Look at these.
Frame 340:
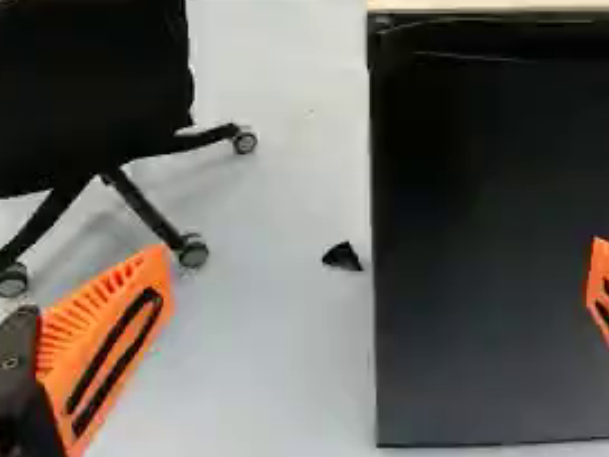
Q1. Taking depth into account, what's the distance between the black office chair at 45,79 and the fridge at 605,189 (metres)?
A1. 0.872

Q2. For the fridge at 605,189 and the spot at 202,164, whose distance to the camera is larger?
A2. spot at 202,164

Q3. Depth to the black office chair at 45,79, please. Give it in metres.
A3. 0.926

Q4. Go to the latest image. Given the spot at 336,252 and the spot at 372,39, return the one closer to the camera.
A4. spot at 372,39

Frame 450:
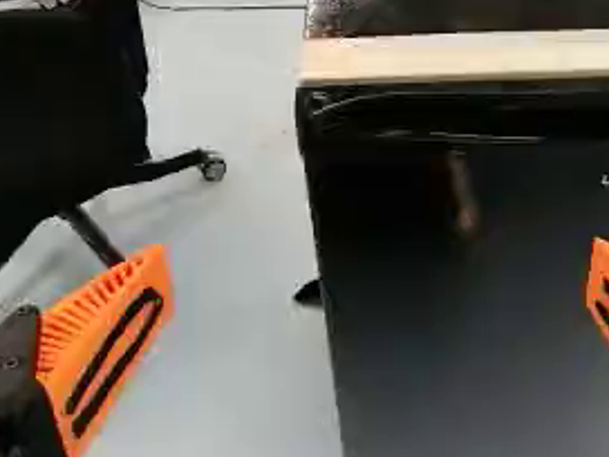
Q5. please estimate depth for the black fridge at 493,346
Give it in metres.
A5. 0.497

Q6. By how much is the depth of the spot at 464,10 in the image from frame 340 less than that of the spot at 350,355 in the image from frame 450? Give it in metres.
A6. 0.145

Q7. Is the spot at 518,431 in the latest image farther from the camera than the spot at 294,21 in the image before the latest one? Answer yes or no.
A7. No

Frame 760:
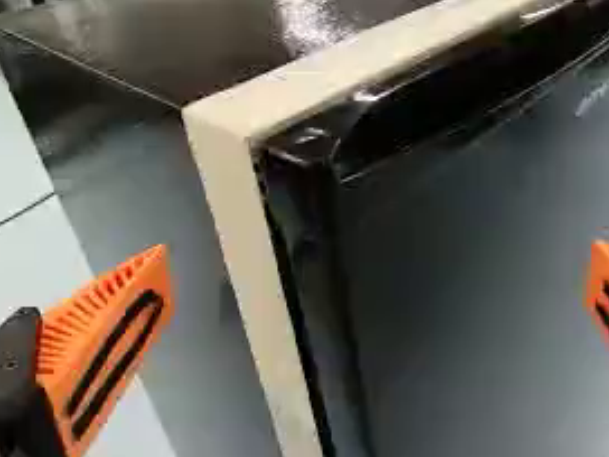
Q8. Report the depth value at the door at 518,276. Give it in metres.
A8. 0.320

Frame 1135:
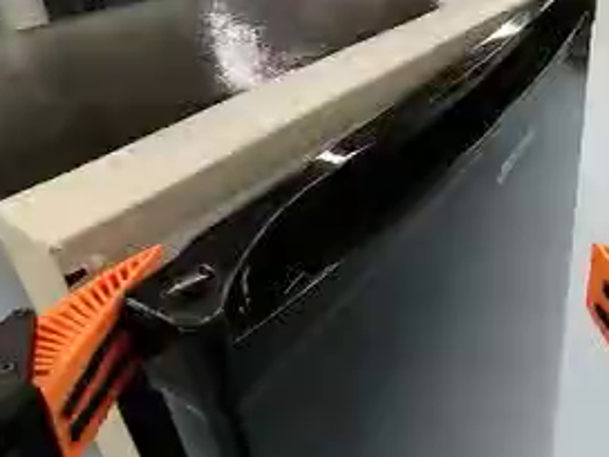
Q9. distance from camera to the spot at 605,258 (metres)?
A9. 0.157

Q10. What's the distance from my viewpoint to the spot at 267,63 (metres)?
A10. 0.304

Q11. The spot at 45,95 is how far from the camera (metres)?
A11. 0.308

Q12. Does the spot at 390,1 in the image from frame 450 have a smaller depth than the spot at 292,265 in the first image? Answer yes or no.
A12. Yes

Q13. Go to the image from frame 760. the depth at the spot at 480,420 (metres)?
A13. 0.351

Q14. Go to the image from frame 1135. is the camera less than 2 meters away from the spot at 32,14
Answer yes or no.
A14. No

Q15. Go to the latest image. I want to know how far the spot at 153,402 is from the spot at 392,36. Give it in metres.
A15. 0.241

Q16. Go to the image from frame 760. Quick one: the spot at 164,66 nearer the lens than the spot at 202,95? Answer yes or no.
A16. No

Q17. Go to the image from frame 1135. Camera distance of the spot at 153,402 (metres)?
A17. 0.191

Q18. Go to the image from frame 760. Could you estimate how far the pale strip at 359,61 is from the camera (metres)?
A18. 0.234

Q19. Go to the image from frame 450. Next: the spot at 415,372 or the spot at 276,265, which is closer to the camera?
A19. spot at 415,372

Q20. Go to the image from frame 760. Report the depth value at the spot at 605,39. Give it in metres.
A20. 0.294

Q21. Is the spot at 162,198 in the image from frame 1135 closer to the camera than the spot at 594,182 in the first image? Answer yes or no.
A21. Yes

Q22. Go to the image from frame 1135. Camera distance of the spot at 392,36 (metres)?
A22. 0.321

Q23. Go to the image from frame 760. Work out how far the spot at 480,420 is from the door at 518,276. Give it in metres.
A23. 0.097

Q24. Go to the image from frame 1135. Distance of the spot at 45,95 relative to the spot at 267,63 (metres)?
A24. 0.122

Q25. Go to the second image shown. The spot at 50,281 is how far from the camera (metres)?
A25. 1.292

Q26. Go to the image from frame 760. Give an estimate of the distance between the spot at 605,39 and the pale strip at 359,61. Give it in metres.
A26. 0.175

